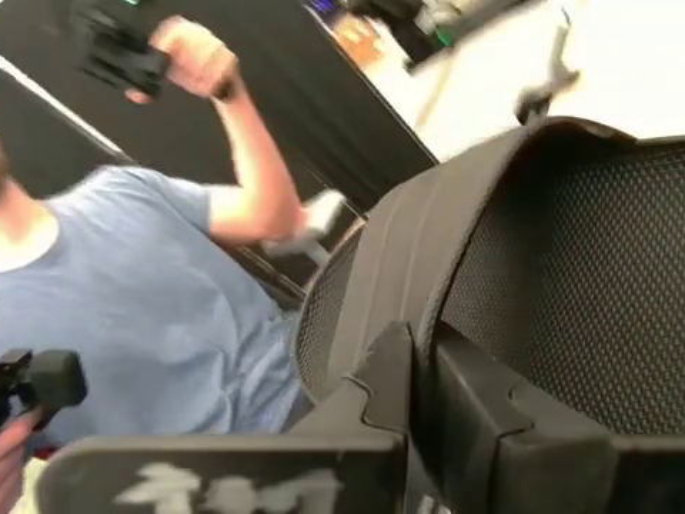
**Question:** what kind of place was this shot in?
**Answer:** indoors, looks like an office or lab

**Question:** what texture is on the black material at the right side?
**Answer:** fine mesh

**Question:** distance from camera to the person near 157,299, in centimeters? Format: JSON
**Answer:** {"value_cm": 70}

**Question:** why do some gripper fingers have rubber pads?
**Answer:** Rubber adds friction and a bit of give, so objects are less likely to slip or get damaged.

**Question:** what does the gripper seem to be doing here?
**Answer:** It seems to be gripping or handling the edge of a black fabric item.

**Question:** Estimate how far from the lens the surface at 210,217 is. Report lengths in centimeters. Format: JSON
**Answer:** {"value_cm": 79}

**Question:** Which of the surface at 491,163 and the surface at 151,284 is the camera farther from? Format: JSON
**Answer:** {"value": "surface at 151,284"}

